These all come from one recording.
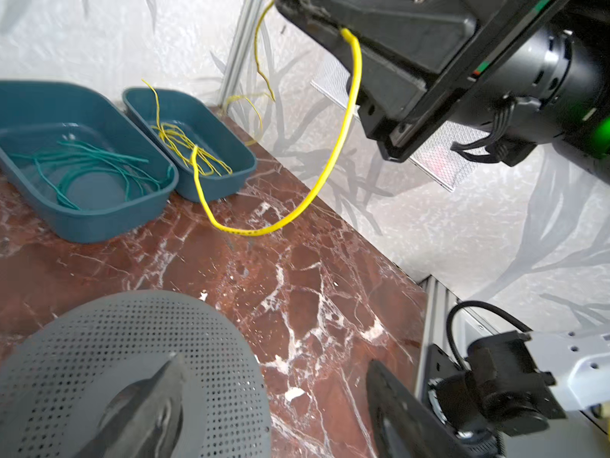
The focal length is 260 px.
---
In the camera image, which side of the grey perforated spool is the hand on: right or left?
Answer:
Right
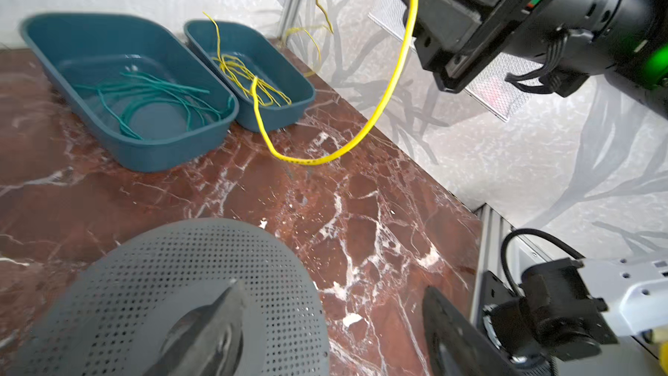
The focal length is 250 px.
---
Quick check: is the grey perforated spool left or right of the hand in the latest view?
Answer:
Left
